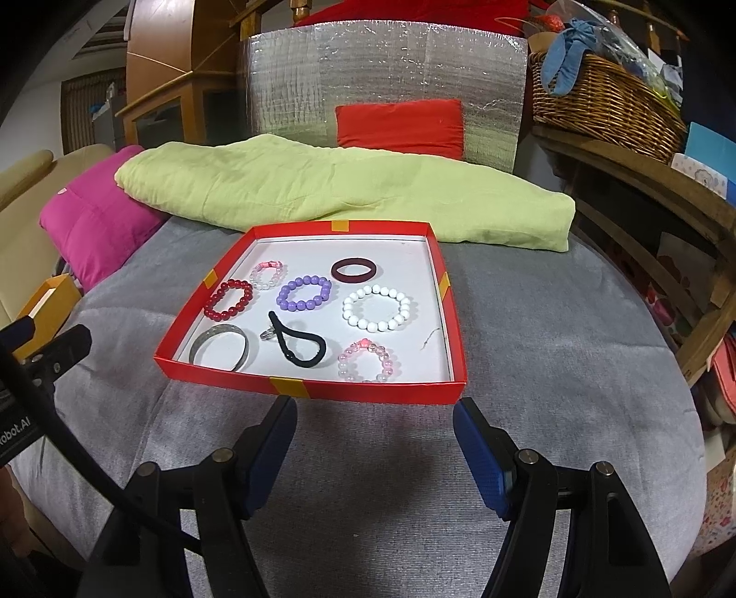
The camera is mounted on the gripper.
Please determine how far apart point 439,507 and the grey-covered bed seen at 530,368 are.
[a] 0.059 meters [b] 0.152 meters [c] 0.095 meters [d] 0.244 meters
Answer: b
how far the shallow red box seen at 364,393 from the green blanket seen at 323,193
[a] 0.338 meters [b] 0.054 meters [c] 0.183 meters [d] 0.099 meters
Answer: a
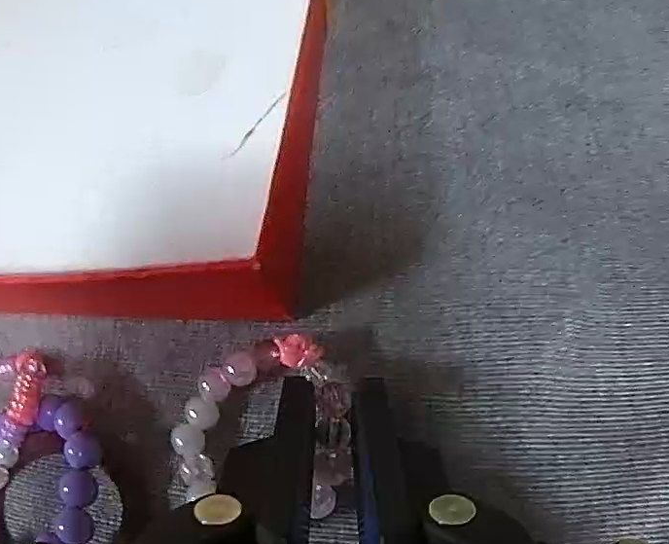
Please determine how far apart point 376,231 and point 386,334 are.
[a] 0.030 meters [b] 0.007 meters [c] 0.015 meters
Answer: a
how far point 533,138 from point 21,233
[a] 0.555 meters [b] 0.248 meters [c] 0.371 meters [d] 0.165 meters
Answer: d
